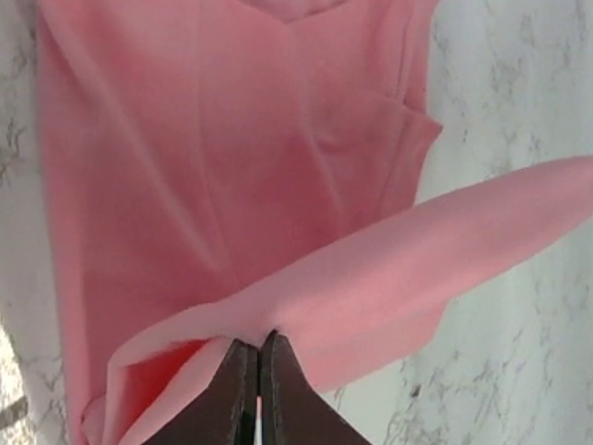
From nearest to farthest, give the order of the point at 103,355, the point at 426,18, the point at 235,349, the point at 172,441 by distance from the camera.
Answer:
the point at 172,441
the point at 235,349
the point at 103,355
the point at 426,18

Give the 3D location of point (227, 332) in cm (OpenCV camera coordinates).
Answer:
(-1.8, 2.8, 15.6)

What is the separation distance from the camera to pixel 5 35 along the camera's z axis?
0.740 feet

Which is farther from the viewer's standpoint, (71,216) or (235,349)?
(71,216)

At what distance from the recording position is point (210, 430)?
84mm

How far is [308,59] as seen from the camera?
1.068 ft

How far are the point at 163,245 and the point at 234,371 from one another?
17.0 centimetres

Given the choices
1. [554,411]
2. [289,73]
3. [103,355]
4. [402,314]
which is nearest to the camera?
[402,314]

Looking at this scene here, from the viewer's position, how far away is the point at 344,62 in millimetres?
343

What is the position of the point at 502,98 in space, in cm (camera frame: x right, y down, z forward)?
(14.6, -8.7, 45.4)

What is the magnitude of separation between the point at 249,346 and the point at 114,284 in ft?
0.490

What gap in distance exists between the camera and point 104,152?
0.835ft

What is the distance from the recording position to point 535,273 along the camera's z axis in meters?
0.525

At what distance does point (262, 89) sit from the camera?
12.15 inches

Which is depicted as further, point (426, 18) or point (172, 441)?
point (426, 18)

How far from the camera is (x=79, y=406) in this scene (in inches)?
10.19

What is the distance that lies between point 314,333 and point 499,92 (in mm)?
338

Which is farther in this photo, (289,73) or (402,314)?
(289,73)

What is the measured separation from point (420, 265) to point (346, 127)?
169 mm

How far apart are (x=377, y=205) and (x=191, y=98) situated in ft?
0.429

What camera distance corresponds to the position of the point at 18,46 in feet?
0.751

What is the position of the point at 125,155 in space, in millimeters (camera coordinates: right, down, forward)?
(-72, -28, 260)

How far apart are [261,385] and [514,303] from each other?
1.455 ft
